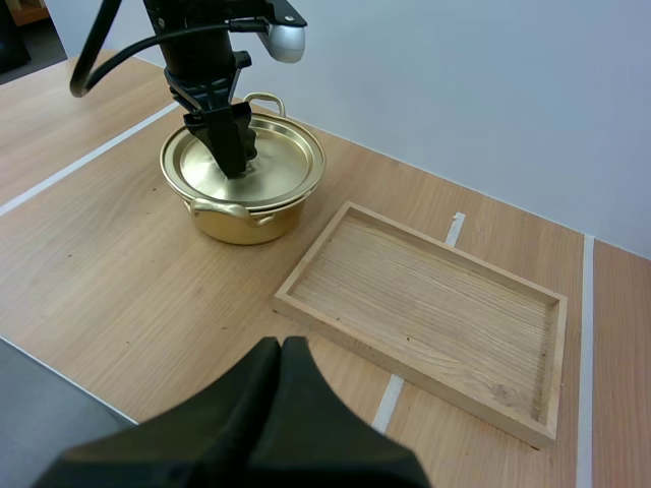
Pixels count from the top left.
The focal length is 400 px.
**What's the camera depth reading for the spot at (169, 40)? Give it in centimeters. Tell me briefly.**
28.1 cm, roughly.

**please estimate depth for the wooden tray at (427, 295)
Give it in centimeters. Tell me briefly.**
40.7 cm or so.

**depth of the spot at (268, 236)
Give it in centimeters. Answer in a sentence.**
It's about 42.4 cm away.

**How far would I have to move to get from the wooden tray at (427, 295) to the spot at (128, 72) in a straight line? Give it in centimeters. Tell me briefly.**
Somewhere around 58.6 cm.

